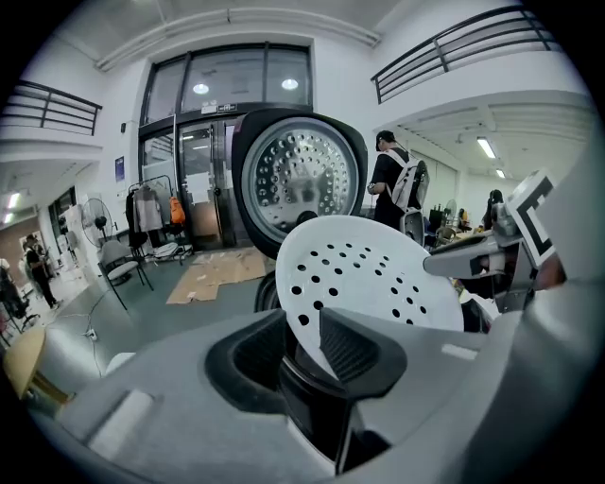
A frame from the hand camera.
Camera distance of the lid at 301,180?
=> Approx. 23.7 cm
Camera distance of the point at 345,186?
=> Approx. 27.7 cm
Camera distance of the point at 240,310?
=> Approx. 123.8 cm
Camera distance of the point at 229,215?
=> Approx. 248.1 cm
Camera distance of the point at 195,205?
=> Approx. 227.3 cm
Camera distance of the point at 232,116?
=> Approx. 189.7 cm
